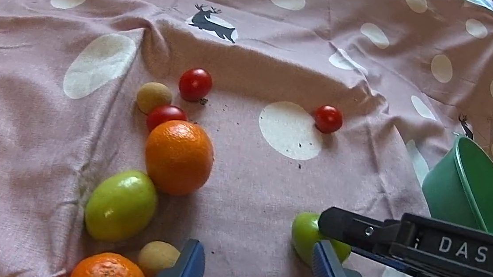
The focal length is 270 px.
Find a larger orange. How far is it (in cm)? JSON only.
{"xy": [179, 158], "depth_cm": 14.2}
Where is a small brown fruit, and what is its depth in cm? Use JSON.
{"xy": [156, 256], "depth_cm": 12.5}
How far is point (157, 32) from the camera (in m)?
0.200
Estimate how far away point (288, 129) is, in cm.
24.8
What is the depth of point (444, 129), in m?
0.417
